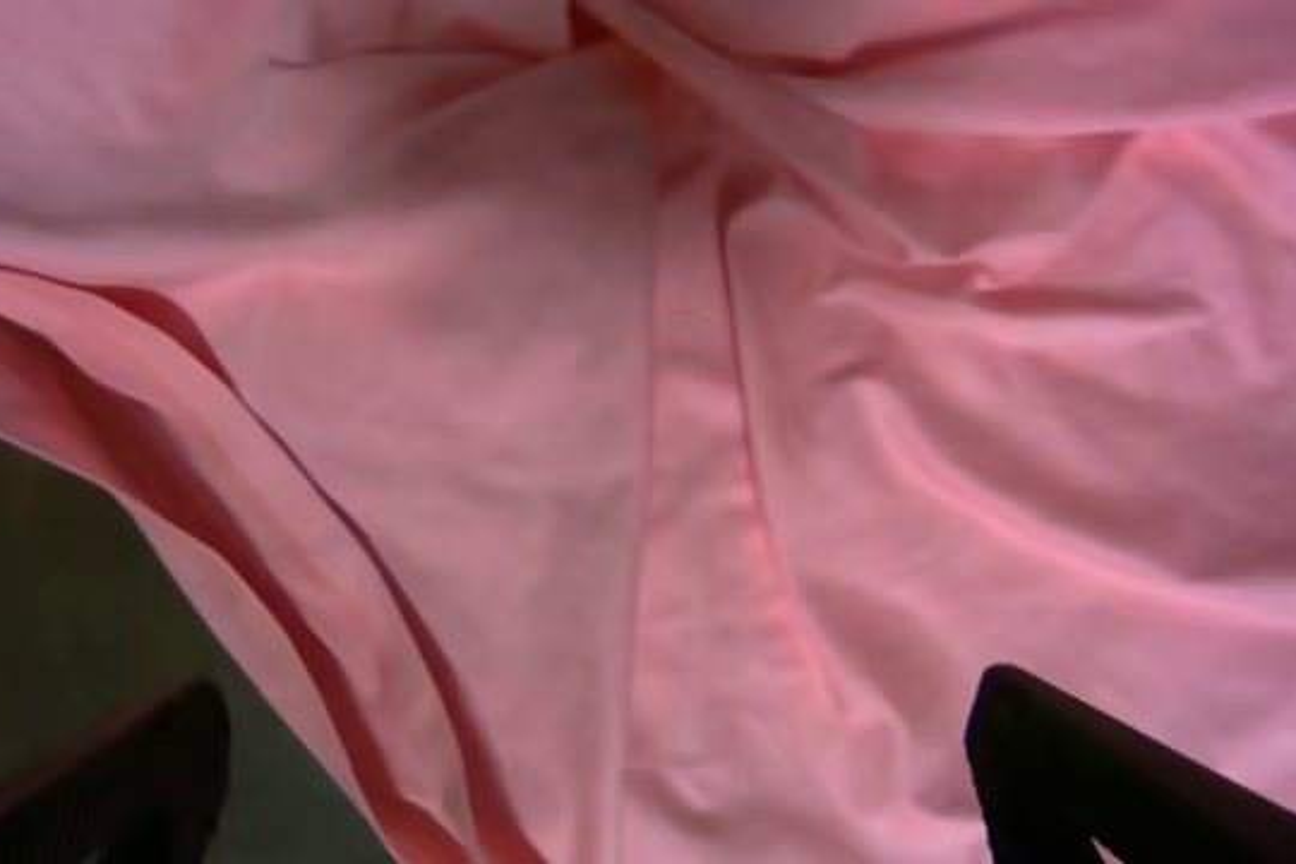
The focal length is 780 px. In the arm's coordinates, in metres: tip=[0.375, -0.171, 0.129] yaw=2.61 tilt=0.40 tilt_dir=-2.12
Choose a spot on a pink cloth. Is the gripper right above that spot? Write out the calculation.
Pink cloth: at (680, 370)
Where the gripper would land: (576, 523)
Error right in the picture ≈ 0.030 m
Error up in the picture ≈ 0.046 m
Picture right, in the arm's axes = (cos(yaw), sin(yaw)) = (cos(2.61), sin(2.61)) = (-0.862, 0.507)
Picture up, in the arm's axes = (-sin(yaw), cos(yaw)) = (-0.507, -0.862)
Move = error right × picture right + error up × picture up = 0.030 × (-0.862, 0.507) + 0.046 × (-0.507, -0.862) = (-0.049, -0.024) m
New position = tip + move = (0.375, -0.171) + (-0.049, -0.024) = (0.326, -0.195) m
Length of the move = √((-0.049)² + (-0.024)²) = 0.055 m
Lined up (within 0.02 m)? 0.055 ≥ 0.02, so no
